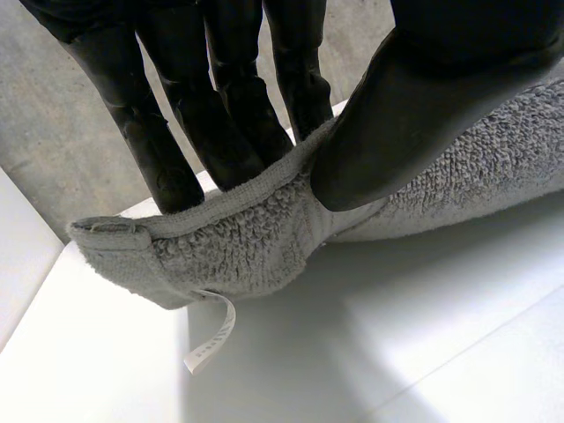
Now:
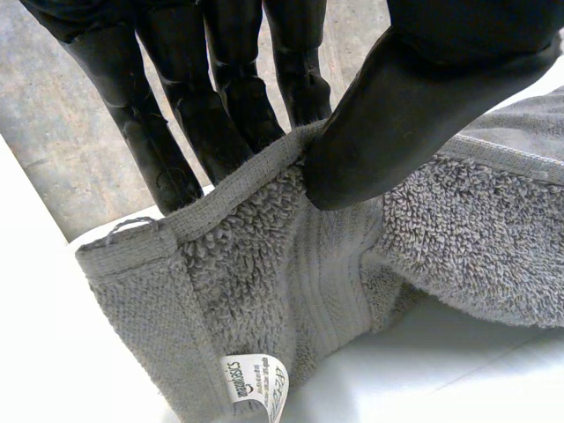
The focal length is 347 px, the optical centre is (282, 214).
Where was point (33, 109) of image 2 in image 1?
[8, 109]
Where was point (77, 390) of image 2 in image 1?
[87, 391]
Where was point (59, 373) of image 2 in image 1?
[66, 375]
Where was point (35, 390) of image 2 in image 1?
[43, 396]
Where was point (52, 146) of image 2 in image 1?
[34, 146]
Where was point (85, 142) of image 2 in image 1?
[69, 139]
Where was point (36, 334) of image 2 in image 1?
[39, 339]
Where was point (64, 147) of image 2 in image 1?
[47, 146]
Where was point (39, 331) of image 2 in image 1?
[42, 336]
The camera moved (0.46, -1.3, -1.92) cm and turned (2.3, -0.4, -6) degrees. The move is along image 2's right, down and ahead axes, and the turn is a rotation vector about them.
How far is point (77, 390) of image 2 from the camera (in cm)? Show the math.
Same point in image 1: (87, 391)
Lens distortion: small
With the camera's turn undone = (87, 391) rotated by (-2.3, 0.4, 6) degrees = (68, 386)
Disparity in x = 68 - 77 = -9 px, too small to triangulate
Estimated depth ≈ 25.7 cm
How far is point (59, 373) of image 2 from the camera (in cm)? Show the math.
Same point in image 1: (66, 375)
Lens distortion: small
With the camera's turn undone = (66, 375) rotated by (-2.3, 0.4, 6) degrees = (49, 368)
Disparity in x = 49 - 59 = -10 px
Pixels from centre = 49 - 282 = -233 px
Depth = (focal length · move right - pixels from centre · move ahead) / disparity = (347 · 0.46 - (-233) · (-1.92)) / (-10) = (159.62 - 447.36) / (-10) = -287.74 / (-10) = 28.8 cm
